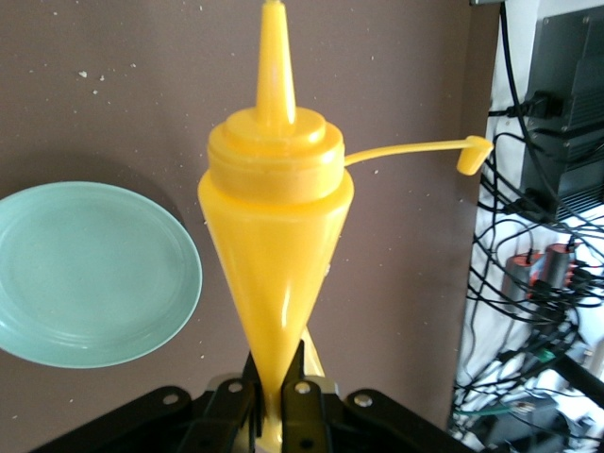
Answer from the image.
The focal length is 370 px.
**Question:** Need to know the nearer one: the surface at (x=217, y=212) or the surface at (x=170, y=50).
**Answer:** The surface at (x=217, y=212) is closest.

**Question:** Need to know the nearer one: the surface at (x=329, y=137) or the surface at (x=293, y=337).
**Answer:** The surface at (x=329, y=137) is closest.

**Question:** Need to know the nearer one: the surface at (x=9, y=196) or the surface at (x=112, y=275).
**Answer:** The surface at (x=9, y=196) is closest.

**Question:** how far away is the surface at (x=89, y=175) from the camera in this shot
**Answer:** Roughly 319 mm from the viewpoint.

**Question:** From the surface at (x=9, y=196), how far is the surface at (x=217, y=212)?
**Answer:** Roughly 286 mm in a straight line.

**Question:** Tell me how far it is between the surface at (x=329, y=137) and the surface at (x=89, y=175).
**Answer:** Close to 301 mm.

